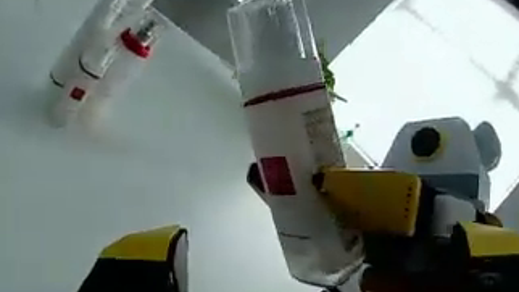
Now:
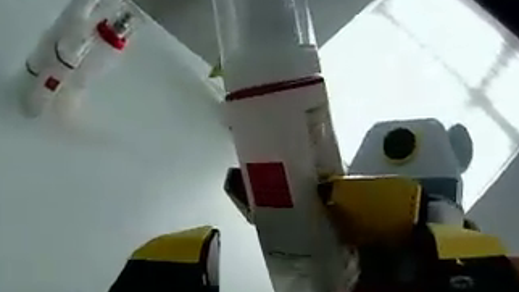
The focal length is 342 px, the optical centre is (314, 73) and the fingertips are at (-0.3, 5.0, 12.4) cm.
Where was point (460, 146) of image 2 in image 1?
[485, 143]
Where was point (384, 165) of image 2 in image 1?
[411, 163]
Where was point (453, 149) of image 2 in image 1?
[478, 146]
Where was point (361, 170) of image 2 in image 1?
[387, 167]
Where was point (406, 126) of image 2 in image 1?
[433, 125]
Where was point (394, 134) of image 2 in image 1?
[420, 133]
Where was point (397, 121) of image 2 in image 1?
[424, 121]
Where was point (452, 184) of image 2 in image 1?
[474, 180]
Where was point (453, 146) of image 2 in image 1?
[478, 143]
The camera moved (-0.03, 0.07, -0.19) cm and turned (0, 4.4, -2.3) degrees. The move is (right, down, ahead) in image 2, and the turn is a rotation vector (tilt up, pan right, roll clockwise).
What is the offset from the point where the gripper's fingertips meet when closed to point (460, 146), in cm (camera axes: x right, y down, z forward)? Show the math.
In image 1: (485, 143)
Lens distortion: too large to triangulate
Depth ~ 21.7 cm
Right of the camera ~ 10.1 cm
Down from the camera ~ 5.0 cm
Offset = (right, down, depth) - fingertips = (10.1, 5.0, 21.7) - (-0.3, 5.0, 12.4) = (10.4, 0.0, 9.3) cm
Between the fingers? no
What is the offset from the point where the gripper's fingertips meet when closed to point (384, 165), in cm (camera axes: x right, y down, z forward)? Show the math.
In image 1: (411, 163)
Lens distortion: small
Corrected for the turn = (411, 163) rotated by (0, -4.4, 2.3) degrees = (380, 165)
Parallax in x = 380 - 384 = -4 px, too small to triangulate
Depth ~ 20.8 cm
Right of the camera ~ 4.4 cm
Down from the camera ~ 5.8 cm
Offset = (right, down, depth) - fingertips = (4.4, 5.8, 20.8) - (-0.3, 5.0, 12.4) = (4.7, 0.8, 8.4) cm
Between the fingers? no
